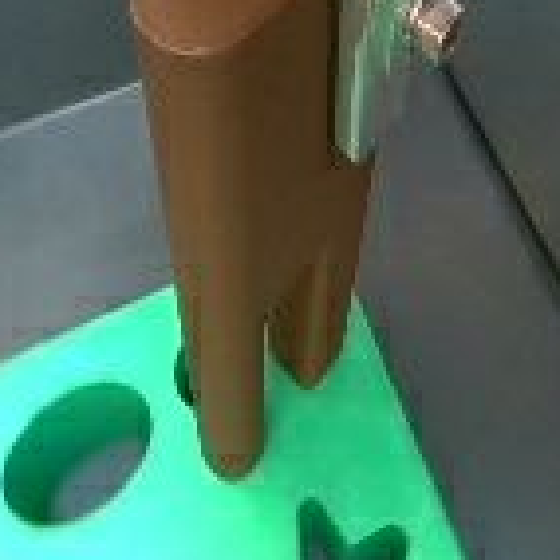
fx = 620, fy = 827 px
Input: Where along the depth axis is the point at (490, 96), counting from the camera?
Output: About 13.4in
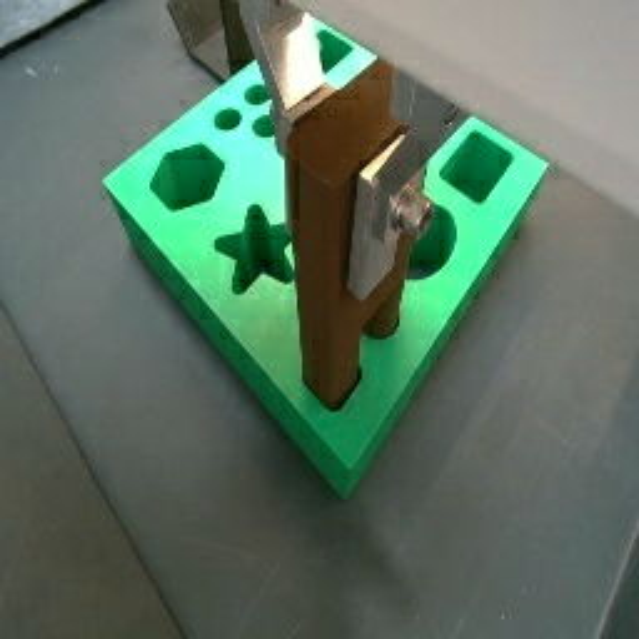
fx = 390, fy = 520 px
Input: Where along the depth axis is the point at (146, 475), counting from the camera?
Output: About 9.6in
